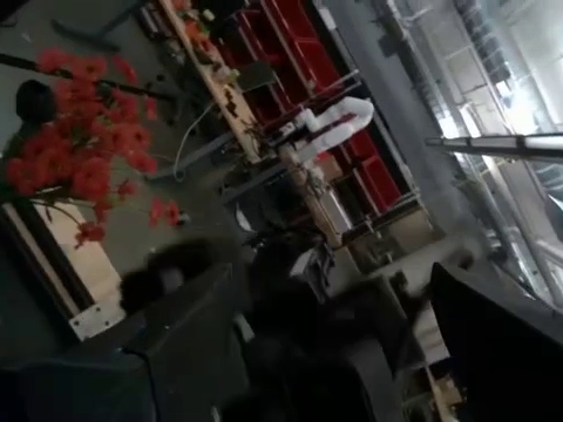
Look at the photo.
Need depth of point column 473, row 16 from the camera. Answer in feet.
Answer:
about 11.4 ft
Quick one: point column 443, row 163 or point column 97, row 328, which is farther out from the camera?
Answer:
point column 443, row 163
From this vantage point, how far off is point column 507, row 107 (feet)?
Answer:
about 11.5 ft
